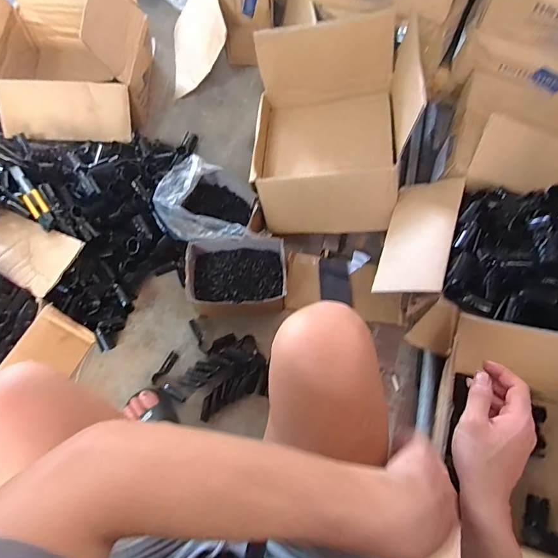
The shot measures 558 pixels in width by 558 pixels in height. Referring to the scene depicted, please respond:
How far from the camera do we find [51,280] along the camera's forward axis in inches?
30.79

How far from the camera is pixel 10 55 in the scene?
1.064 m

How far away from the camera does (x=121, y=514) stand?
24.4 cm

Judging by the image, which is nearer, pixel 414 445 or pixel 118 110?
pixel 414 445

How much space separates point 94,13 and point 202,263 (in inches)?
28.49

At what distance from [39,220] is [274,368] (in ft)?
2.293

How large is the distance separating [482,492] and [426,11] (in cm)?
89.2

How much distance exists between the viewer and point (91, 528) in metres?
0.234

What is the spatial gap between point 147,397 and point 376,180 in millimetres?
657

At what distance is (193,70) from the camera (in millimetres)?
1104

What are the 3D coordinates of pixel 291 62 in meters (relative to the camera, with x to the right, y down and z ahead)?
(0.030, -0.518, 0.953)

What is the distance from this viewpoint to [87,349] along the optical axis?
835 millimetres

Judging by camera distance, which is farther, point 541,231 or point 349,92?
point 349,92

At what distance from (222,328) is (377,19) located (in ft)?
2.466

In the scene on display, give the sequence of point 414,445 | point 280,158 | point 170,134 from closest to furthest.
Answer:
point 414,445 → point 280,158 → point 170,134

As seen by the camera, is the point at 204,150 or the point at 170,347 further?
the point at 204,150

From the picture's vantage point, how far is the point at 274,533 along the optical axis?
25.4 centimetres

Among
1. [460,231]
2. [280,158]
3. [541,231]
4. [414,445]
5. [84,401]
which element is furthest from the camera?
[280,158]

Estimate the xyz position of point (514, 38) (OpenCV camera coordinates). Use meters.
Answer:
(0.484, -0.492, 0.808)

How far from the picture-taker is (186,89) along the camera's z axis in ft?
3.722

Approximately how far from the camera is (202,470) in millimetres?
267

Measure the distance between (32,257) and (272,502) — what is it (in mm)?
766

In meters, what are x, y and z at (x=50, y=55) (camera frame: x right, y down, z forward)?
(-0.675, -0.659, 1.182)
